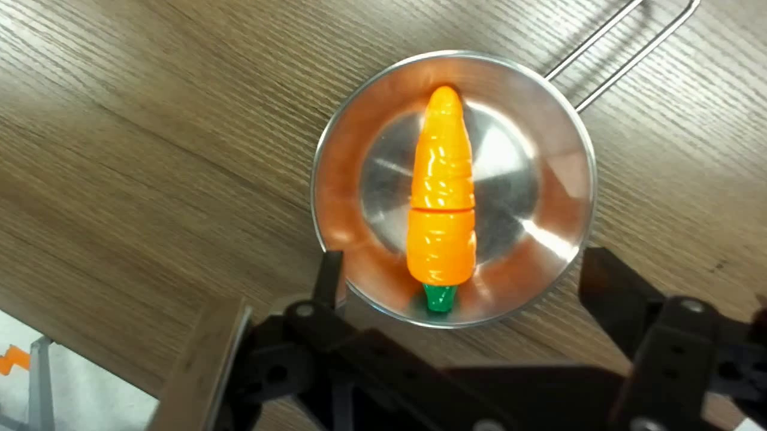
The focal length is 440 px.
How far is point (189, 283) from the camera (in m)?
0.26
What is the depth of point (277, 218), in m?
0.24
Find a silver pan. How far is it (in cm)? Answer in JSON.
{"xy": [528, 135], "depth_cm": 22.1}
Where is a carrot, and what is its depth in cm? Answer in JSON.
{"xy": [440, 217], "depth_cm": 19.9}
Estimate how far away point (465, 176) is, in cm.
19.9
